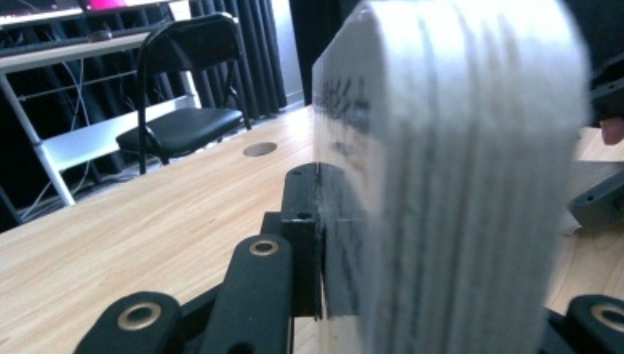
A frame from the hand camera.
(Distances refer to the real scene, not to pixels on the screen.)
Question: How far is the spot at (180,85) to the spot at (583,255)? Reply in plain English.
Answer: Somewhere around 83.8 inches.

Question: From this vantage point, how far off is the spot at (80,149)? Reply in plain English.
Answer: It's about 63.3 inches away.

Question: What's the range from the camera to the spot at (583,255)? Reply in plain English.
Answer: Around 9.5 inches.

Question: Which is the far one, the spot at (157,258) or the spot at (180,85)? Reply in plain English.
Answer: The spot at (180,85), I'd say.

Question: Is the spot at (186,201) or is the spot at (613,309) the farther one from the camera? Reply in plain English.
Answer: Looks like the spot at (186,201).

